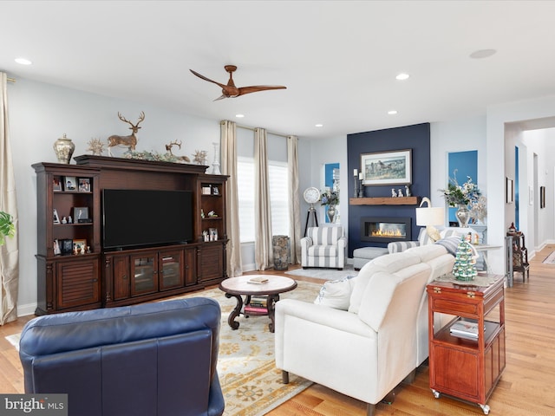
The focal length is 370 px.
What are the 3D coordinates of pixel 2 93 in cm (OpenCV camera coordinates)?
(-310, -129, 413)

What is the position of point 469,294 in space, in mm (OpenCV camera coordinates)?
(1196, 537, 2285)

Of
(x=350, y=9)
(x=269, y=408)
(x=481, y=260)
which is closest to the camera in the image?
(x=269, y=408)

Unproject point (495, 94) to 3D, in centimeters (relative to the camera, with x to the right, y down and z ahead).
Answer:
(311, -161, 523)

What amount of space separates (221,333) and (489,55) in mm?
4005

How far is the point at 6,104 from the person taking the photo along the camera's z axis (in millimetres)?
4168

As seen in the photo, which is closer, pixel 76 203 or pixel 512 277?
pixel 76 203

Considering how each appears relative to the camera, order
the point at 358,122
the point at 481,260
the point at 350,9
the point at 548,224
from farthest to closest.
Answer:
the point at 548,224 → the point at 358,122 → the point at 481,260 → the point at 350,9

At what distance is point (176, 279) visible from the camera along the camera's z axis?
5422 mm

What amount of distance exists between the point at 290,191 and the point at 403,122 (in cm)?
269

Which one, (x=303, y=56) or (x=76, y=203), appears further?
(x=76, y=203)

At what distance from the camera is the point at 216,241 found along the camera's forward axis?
237 inches

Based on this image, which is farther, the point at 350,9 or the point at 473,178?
the point at 473,178

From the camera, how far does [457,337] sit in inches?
97.0

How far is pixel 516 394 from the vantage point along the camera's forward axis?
248 centimetres

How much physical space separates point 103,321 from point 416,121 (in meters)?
6.78

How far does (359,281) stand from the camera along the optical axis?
91.2 inches

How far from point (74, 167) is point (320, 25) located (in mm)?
3282

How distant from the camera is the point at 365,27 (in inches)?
126

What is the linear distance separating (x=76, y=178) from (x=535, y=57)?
5455mm

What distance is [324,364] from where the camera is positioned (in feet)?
7.85

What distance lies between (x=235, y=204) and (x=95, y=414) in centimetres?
554

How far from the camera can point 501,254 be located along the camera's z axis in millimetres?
5766
